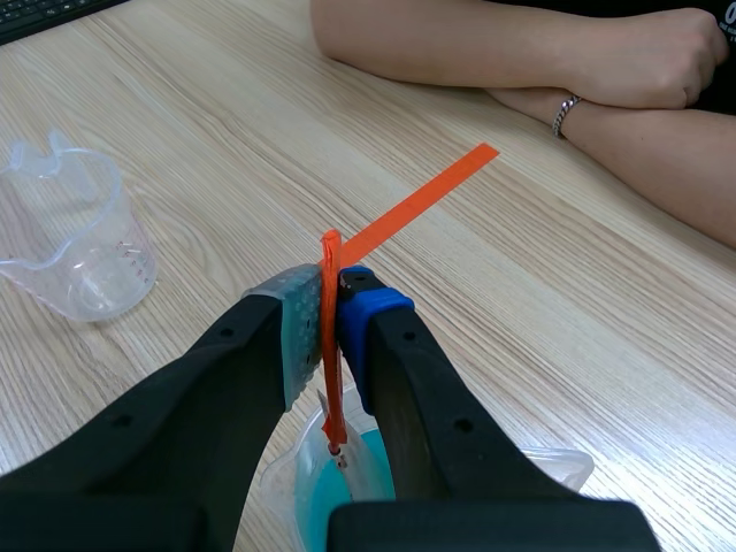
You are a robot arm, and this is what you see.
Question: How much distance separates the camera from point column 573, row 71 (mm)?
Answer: About 377 mm

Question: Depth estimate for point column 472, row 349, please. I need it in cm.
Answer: About 30.5 cm

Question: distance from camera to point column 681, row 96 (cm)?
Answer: About 34.7 cm

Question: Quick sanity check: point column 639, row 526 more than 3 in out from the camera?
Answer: Nope

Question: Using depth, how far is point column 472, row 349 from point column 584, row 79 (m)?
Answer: About 0.249 m

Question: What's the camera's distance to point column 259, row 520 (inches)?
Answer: About 9.8 in

